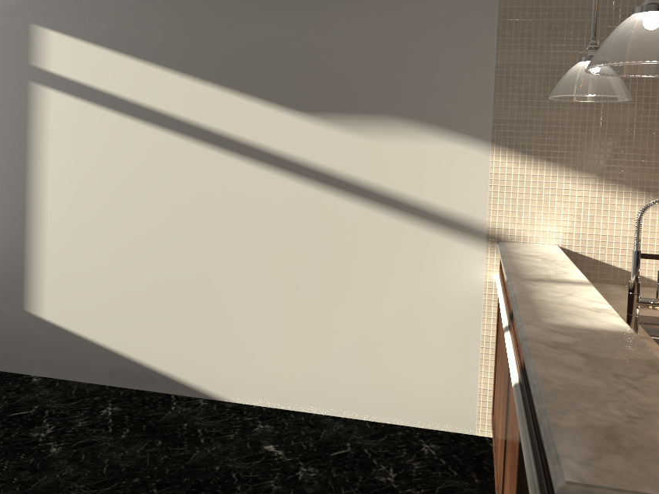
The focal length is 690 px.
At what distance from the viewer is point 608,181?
12.0 feet

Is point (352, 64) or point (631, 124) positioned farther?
point (352, 64)

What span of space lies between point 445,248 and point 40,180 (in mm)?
2595

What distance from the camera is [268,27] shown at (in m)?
3.92

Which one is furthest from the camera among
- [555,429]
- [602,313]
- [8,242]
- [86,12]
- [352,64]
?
[8,242]

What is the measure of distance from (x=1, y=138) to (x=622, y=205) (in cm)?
380

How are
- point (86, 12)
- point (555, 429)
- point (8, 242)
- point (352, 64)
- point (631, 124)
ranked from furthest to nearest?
point (8, 242) > point (86, 12) > point (352, 64) > point (631, 124) > point (555, 429)

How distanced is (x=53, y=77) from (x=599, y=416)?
13.0 feet

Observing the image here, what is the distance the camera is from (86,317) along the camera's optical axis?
4.42 meters

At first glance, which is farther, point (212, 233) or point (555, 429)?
point (212, 233)

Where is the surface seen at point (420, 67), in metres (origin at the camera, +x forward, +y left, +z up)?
(3.78, -0.51, 1.00)

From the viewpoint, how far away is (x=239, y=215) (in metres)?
4.11

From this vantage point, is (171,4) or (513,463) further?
(171,4)

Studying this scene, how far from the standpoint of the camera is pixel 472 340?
392cm

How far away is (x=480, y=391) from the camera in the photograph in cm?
395

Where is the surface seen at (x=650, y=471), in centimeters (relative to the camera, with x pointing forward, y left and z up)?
(111, -49, -34)

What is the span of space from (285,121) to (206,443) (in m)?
1.82

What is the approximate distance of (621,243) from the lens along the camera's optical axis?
3.69m

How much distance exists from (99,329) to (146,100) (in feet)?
4.87

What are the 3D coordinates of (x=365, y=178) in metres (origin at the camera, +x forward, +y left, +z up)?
(3.93, -0.21, 0.39)

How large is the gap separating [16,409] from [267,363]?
4.76ft

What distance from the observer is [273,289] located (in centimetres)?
413

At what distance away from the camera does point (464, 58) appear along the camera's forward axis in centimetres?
372
